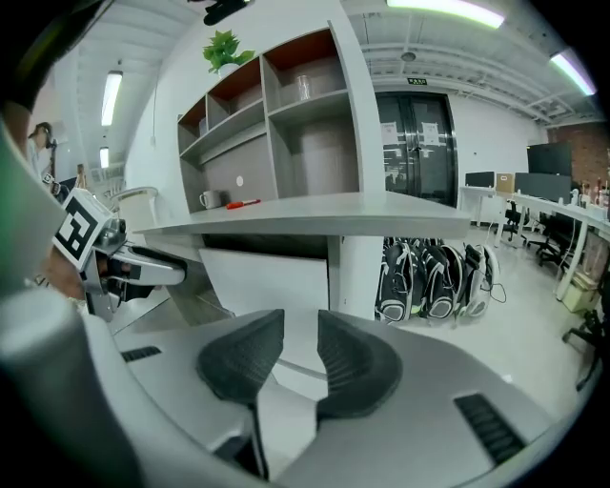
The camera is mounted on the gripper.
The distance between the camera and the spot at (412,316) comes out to 64.7 cm.
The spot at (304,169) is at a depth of 50.1 cm.
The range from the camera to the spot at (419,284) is 61.2 cm.
